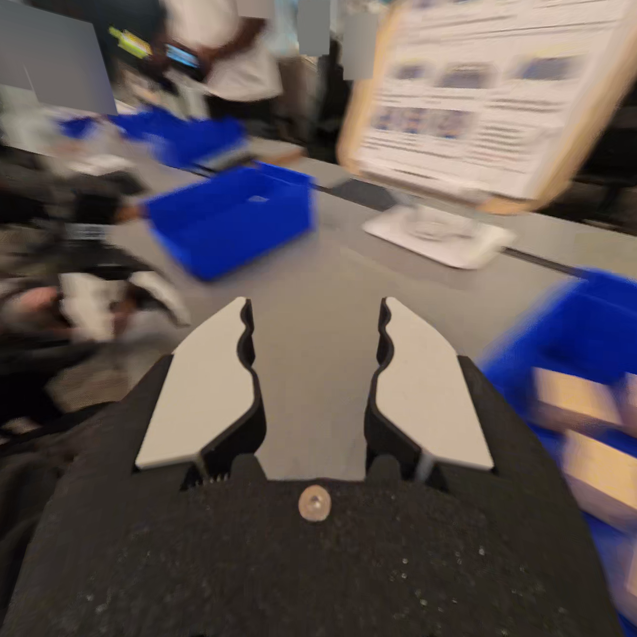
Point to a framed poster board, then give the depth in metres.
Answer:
(482, 103), 0.334 metres

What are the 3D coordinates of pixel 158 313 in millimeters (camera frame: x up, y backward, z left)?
(9, -440, 263)

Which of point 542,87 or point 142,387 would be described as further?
point 542,87

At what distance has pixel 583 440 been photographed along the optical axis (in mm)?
209

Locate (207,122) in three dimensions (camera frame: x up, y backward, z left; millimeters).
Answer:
(669, -911, 378)

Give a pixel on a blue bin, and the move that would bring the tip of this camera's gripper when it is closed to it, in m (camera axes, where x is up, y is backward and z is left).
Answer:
(569, 331), offset (-0.024, -0.150, -0.276)

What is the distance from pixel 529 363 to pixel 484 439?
0.314 meters

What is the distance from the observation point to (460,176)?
358 millimetres

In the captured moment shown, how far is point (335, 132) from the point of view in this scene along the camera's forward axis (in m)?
1.605

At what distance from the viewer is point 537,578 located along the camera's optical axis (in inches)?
1.62

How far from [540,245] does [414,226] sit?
21.6cm

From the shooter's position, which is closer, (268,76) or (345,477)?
(345,477)

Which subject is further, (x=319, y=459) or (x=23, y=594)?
(x=319, y=459)

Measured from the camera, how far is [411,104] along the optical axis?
0.394 m

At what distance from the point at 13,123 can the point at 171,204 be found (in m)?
2.033

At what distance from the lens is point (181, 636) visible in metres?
0.036

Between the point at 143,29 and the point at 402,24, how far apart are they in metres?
3.853

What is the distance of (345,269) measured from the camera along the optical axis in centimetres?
47.6

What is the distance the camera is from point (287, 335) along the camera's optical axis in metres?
0.379
